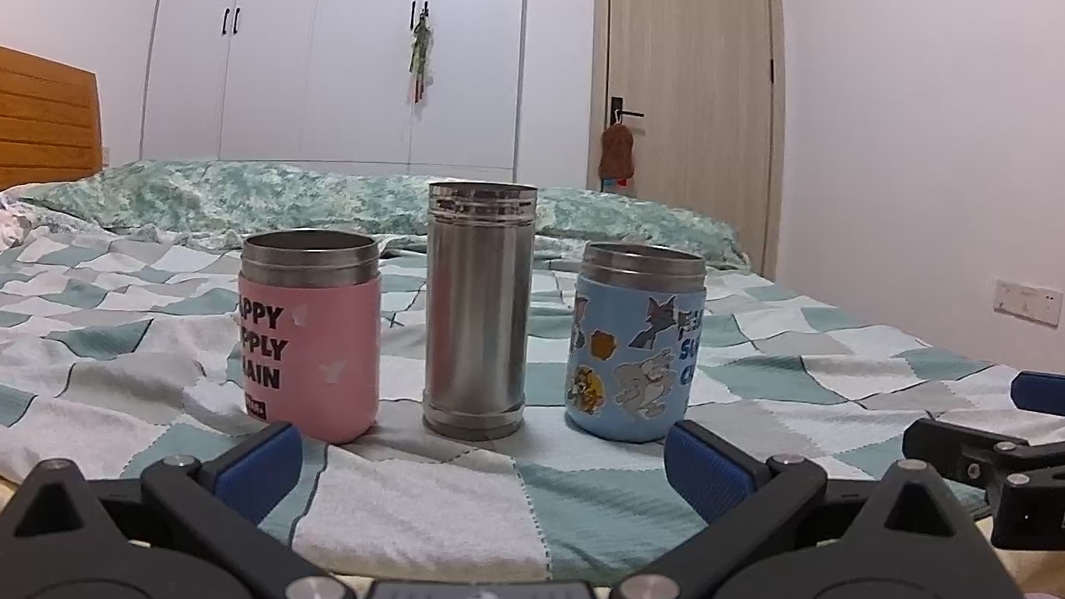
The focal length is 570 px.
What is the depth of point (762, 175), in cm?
238.6
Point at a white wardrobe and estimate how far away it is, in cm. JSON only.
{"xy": [351, 5], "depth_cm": 222.2}
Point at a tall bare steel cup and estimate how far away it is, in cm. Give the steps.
Position in the image: (478, 311)
Opposite edges: (426, 309), (528, 313)
Size in pixels = √((528 − 426)² + (313 − 309)²) = 102 px
Physical size ≈ 6.0 cm
Depth = focal length × physical size / size in pixels = 570 × 6.0 / 102 = 33.5 cm
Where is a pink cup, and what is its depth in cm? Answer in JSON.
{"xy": [309, 338], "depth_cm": 28.5}
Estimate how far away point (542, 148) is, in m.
2.34
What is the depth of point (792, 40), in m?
2.25
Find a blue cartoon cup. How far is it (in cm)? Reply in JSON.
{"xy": [637, 345], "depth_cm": 32.1}
